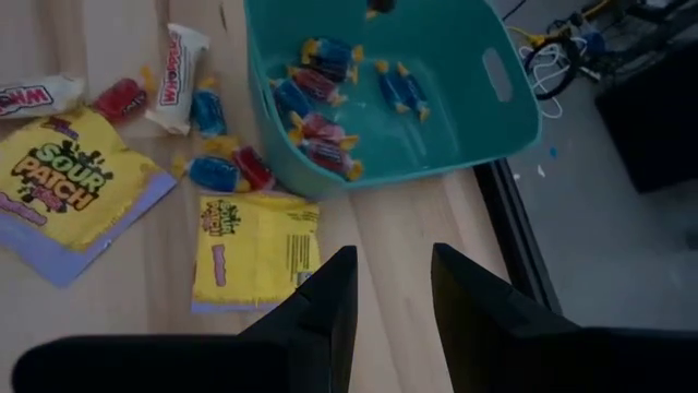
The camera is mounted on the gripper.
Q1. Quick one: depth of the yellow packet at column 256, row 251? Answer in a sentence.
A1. That's 8.8 in.

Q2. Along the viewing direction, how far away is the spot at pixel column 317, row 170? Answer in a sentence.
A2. Its depth is about 7.1 in.

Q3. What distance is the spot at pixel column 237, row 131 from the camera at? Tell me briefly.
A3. Estimated at 10.0 in.

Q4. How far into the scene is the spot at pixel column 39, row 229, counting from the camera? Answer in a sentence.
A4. It's about 7.4 in away.

